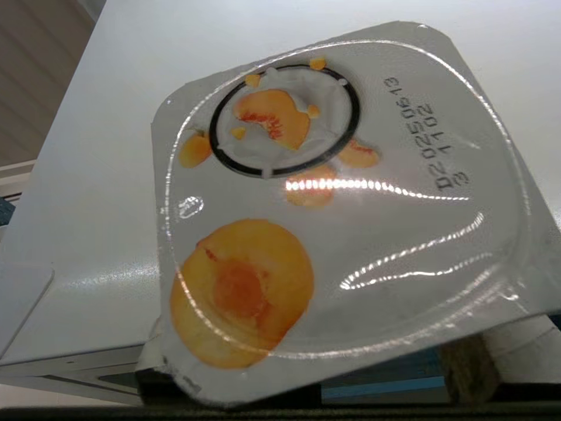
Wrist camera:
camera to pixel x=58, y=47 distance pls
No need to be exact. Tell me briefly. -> 749 millimetres.
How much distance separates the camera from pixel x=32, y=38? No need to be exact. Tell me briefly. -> About 732 millimetres from the camera.
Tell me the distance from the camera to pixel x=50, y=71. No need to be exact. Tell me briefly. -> Somewhere near 799 millimetres.
